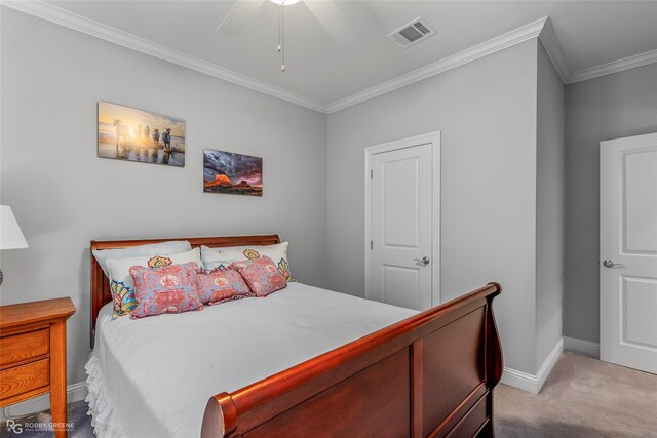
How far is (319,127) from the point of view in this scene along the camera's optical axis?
158 inches

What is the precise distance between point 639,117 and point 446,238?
2.01m

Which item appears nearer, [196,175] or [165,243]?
[165,243]

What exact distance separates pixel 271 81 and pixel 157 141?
1.31 m

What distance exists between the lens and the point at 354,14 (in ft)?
7.35

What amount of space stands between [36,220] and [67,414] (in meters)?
1.26

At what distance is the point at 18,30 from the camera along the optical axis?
6.81ft

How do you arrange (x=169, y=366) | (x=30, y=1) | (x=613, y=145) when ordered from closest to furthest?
(x=169, y=366), (x=30, y=1), (x=613, y=145)

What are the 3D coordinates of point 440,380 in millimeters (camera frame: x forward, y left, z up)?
(1438, -506, -726)

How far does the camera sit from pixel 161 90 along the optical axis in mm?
2678

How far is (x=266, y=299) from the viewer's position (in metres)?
2.31

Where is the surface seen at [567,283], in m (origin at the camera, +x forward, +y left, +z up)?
(3.23, -2.42, -0.65)

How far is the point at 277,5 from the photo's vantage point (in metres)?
2.17

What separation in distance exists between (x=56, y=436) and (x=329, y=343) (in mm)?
1650

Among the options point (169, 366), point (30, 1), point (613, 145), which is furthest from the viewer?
point (613, 145)

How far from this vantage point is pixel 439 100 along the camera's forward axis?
117 inches

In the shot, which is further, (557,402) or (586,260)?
(586,260)

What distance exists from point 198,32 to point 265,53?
1.82ft

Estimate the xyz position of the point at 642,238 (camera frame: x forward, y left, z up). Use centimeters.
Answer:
(276, -271, -17)

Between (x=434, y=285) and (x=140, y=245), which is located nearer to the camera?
(x=140, y=245)

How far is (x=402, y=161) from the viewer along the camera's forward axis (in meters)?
3.27

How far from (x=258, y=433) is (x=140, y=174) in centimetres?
241

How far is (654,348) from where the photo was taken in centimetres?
269
